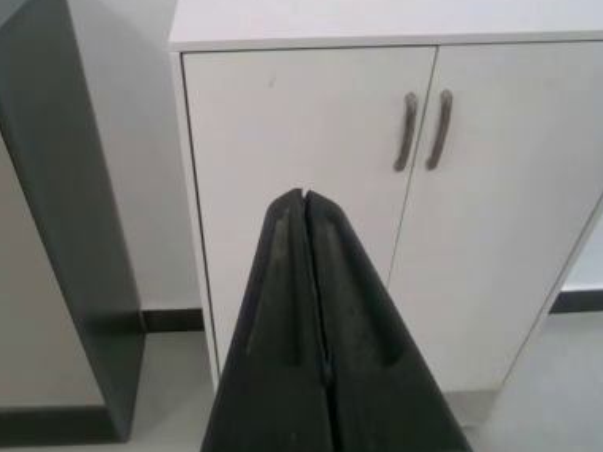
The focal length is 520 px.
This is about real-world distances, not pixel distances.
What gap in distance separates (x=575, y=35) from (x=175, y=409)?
0.877m

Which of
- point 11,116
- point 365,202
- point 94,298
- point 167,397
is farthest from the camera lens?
point 167,397

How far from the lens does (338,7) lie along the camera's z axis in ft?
1.793

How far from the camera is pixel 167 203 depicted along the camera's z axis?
3.002 ft

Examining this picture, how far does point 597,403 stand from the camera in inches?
42.10

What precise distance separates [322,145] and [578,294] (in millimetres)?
915

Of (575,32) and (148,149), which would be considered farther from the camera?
(148,149)

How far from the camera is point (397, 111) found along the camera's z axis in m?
0.539

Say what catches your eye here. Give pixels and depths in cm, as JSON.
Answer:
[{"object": "white cabinet", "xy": [302, 105], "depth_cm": 51.9}]

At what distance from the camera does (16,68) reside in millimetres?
518

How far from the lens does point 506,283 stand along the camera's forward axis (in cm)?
73.3

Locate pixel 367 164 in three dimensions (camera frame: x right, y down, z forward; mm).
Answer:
(69, -67, 576)

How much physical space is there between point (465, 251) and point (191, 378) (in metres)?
0.624

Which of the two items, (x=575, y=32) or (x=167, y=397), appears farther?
(x=167, y=397)

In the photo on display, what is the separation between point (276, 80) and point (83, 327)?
452 millimetres

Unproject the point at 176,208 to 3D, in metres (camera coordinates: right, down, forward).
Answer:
(-0.222, -0.031, 0.921)

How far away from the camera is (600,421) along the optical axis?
1.048m

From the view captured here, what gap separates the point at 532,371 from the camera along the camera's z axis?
110.2 cm
